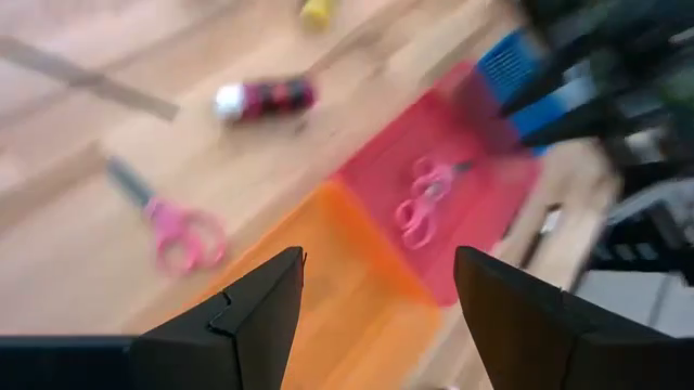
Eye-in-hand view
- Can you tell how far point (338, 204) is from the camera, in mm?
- Roughly 373mm from the viewpoint.
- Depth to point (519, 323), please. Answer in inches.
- Depth: 2.9in.
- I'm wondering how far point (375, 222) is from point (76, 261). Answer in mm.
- 281mm or so.
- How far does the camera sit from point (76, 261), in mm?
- Roughly 278mm from the viewpoint.
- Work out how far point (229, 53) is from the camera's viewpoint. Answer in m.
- Depth: 0.362m.
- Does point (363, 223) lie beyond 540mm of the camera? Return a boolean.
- False
